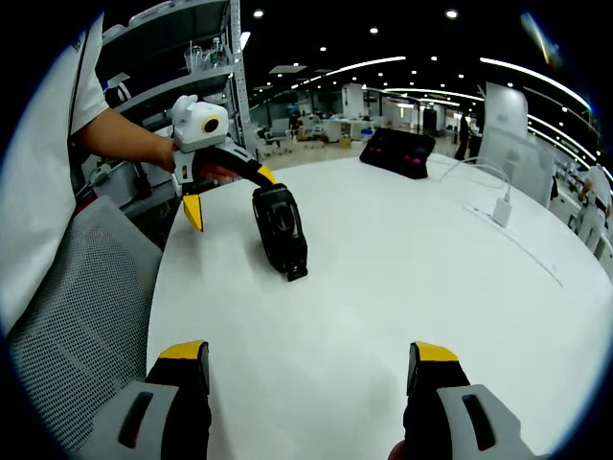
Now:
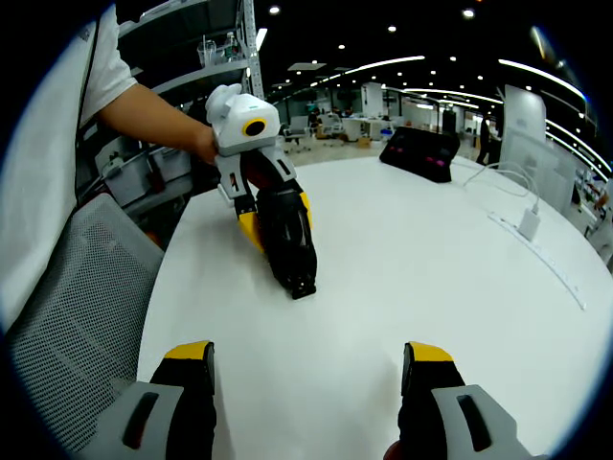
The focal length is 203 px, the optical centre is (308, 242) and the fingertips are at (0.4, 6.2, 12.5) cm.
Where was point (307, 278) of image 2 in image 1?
[300, 262]
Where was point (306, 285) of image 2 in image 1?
[299, 268]
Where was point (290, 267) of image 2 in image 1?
[284, 254]
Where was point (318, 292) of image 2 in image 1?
[310, 275]
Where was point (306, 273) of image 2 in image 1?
[299, 258]
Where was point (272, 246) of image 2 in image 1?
[269, 236]
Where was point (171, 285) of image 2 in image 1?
[172, 281]
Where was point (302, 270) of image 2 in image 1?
[295, 256]
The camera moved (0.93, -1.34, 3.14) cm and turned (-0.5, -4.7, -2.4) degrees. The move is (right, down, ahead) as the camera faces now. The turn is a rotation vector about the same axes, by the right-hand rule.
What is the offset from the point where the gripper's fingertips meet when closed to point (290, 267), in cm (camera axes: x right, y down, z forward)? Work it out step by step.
In image 1: (284, 254)
Lens distortion: small
With the camera's turn undone = (284, 254) rotated by (0.5, 4.7, 2.4) degrees = (300, 251)
Parallax in y = 251 - 267 = -16 px
Pixels from centre = 251 - 242 = 9 px
Depth = (focal length * move down - pixels from centre * move ahead) / parallax = (203 * (-1.34) - 9 * 3.14) / (-16) = (-272.02 - 28.26) / (-16) = -300.28 / (-16) = 18.8 cm
Right of the camera = (x - centre x) * depth / focal length = (290 - 308) * 18.8 / 203 = -1.7 cm
Down from the camera = (y - centre y) * depth / focal length = (267 - 242) * 18.8 / 203 = 2.3 cm
From the fingertips = (right, down, depth) - fingertips = (-1.7, 2.3, 18.8) - (0.4, 6.2, 12.5) = (-2.1, -3.9, 6.3) cm
If I closed now, would that point be between the fingertips? no
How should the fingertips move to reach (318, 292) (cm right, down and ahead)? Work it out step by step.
In image 1: (310, 275)
Lens distortion: too large to triangulate
Depth ~ 19.9 cm
Right of the camera = (x - centre x) * depth / focal length = (318 - 308) * 19.9 / 203 = 1.0 cm
Down from the camera = (y - centre y) * depth / focal length = (292 - 242) * 19.9 / 203 = 4.9 cm
From the fingertips = (right, down, depth) - fingertips = (1.0, 4.9, 19.9) - (0.4, 6.2, 12.5) = (0.6, -1.3, 7.4) cm
If I closed now, would that point be between the fingertips? no
